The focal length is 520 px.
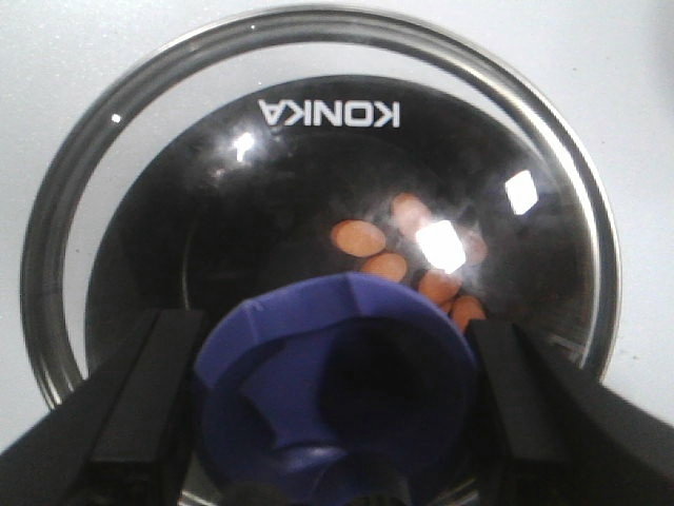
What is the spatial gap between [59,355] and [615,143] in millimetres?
262

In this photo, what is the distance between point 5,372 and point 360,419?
0.247 metres

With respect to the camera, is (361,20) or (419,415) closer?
(419,415)

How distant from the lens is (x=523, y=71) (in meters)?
0.257

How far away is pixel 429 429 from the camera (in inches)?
3.36

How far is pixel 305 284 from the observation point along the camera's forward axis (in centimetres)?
7.5

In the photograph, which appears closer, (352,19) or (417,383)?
(417,383)

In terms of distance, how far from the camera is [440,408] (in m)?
0.086

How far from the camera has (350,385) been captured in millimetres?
84

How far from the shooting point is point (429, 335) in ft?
0.260

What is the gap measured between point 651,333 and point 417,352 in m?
0.253

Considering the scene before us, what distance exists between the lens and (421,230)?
0.150m

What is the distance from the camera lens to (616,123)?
263 mm

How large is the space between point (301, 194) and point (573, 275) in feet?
0.280

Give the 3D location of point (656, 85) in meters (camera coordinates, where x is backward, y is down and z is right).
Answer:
(-0.262, -0.072, 0.161)

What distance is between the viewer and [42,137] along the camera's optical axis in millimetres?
247

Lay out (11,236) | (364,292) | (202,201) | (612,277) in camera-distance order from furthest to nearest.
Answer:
(11,236), (612,277), (202,201), (364,292)

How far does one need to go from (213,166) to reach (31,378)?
0.652 feet

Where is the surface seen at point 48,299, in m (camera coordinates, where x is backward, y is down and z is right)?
(-0.146, 0.020, -0.081)

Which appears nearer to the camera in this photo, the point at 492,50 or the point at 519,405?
the point at 519,405

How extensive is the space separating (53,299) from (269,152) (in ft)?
0.245

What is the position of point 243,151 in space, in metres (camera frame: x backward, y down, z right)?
(-0.134, -0.020, -0.024)

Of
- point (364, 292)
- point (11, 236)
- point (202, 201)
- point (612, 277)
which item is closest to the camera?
point (364, 292)
